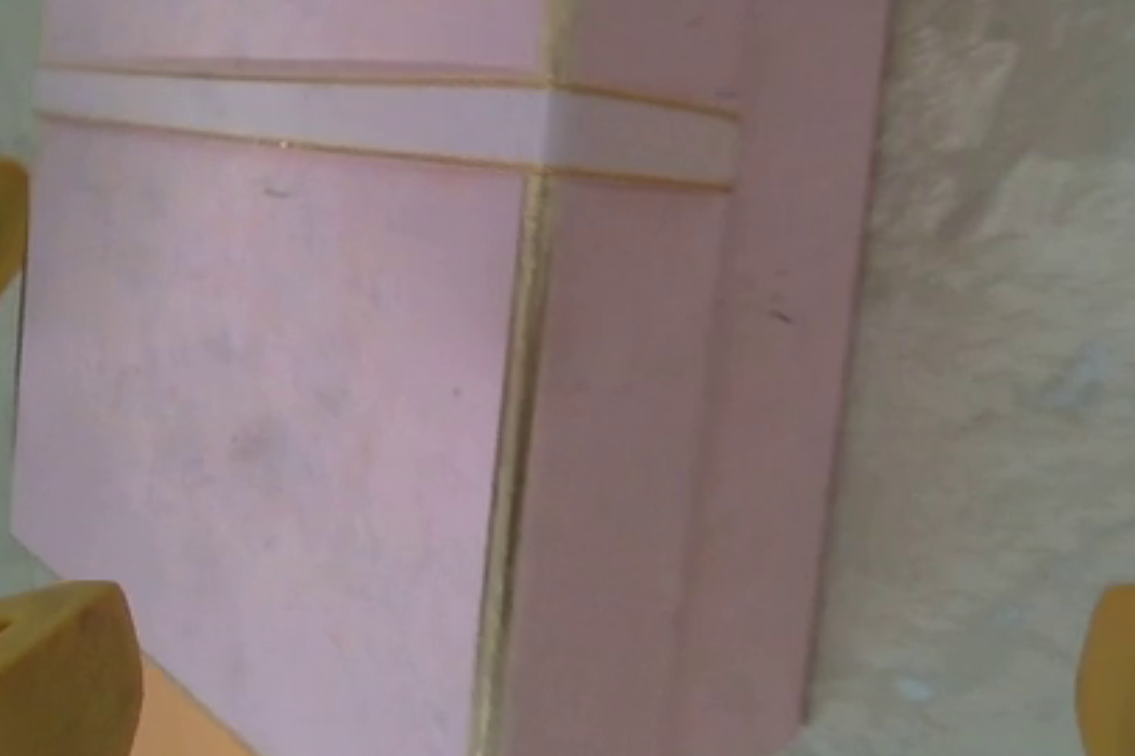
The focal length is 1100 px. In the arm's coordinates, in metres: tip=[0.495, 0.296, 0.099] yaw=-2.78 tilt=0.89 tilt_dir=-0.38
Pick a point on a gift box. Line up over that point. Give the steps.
Gift box: at (469, 9)
Spot straight below the gripper: (1001, 517)
Offset right in the image ≈ -0.029 m
Offset up in the image ≈ 0.062 m
Image right, in the arm's axes = (cos(yaw), sin(yaw)) = (cos(-2.78), sin(-2.78)) = (-0.935, -0.354)
Image up, in the arm's axes = (-sin(yaw), cos(yaw)) = (0.354, -0.935)
Move = offset right × image right + offset up × image up = -0.029 × (-0.935, -0.354) + 0.062 × (0.354, -0.935) = (0.049, -0.048) m
New position = tip + move = (0.495, 0.296) + (0.049, -0.048) = (0.544, 0.248) m
Length of the move = √(0.049² + (-0.048)²) = 0.069 m
Lined up to begin with (within 0.02 m)? 0.069 ≥ 0.02, so no
